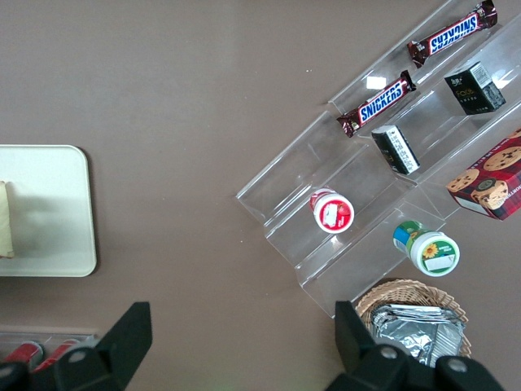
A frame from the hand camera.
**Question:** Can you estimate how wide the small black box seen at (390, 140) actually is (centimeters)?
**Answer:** 3.8

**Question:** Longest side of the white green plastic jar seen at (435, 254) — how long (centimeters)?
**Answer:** 8.0

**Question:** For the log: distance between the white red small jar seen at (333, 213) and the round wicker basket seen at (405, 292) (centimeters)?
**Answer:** 30.6

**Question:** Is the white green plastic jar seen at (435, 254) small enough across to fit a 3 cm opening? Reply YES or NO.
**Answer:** NO

